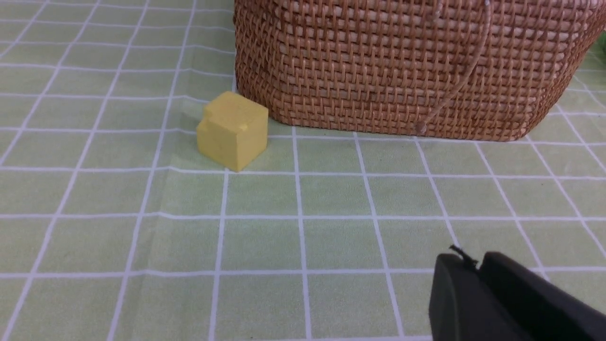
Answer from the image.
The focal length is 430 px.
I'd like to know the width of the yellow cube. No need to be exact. 48mm.
